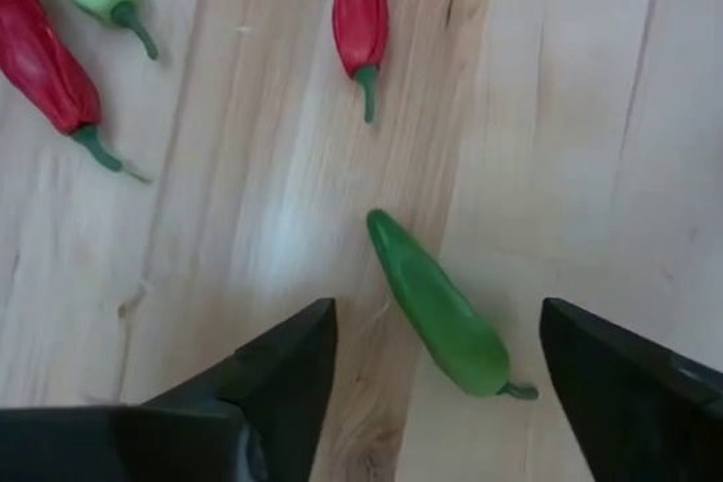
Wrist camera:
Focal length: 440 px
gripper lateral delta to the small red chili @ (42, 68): 9.7 centimetres left
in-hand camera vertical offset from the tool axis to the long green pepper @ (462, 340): 0.2 centimetres down
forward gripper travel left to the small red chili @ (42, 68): 1.6 centimetres
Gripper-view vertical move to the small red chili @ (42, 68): up
